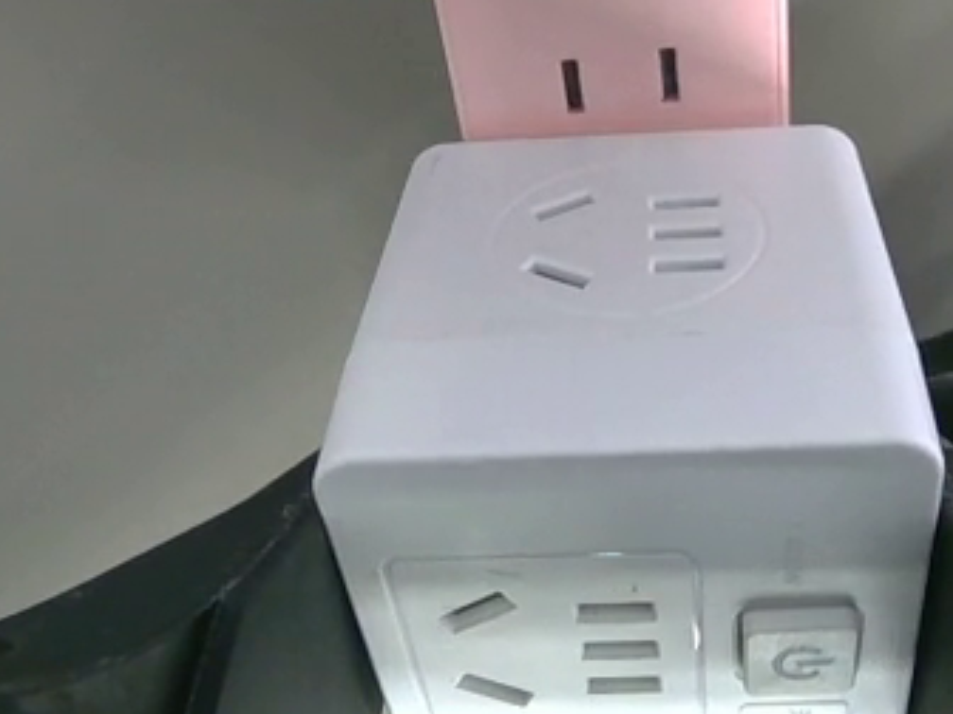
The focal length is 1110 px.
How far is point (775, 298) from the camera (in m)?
0.118
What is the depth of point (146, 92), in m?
0.196
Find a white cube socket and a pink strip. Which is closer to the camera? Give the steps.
White cube socket: at (628, 474), depth ≈ 10.4 cm
Pink strip: at (665, 41), depth ≈ 14.0 cm
Depths: 10.4 < 14.0
Closer to the camera: white cube socket
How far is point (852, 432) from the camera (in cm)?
10.4
